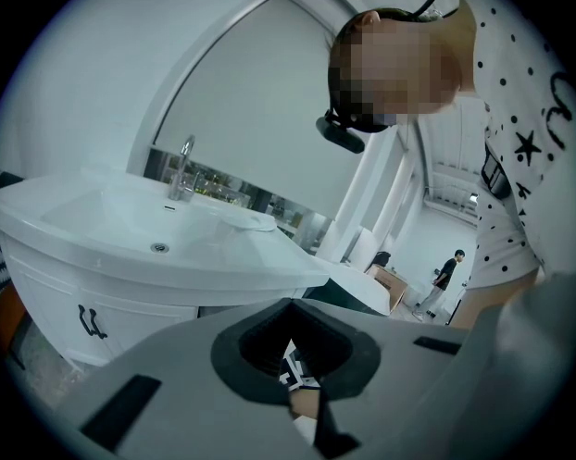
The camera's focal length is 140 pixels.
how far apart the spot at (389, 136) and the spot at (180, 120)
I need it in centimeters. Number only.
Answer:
175.4
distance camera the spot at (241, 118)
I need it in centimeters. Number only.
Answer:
63.0
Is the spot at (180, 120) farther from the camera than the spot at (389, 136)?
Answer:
no
